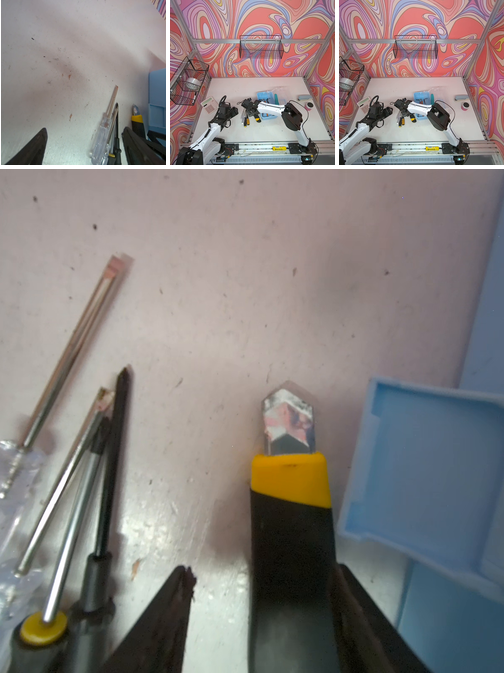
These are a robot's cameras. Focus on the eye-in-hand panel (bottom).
distance from fingertips to the utility knife at (290, 518) (centimetres): 2.3
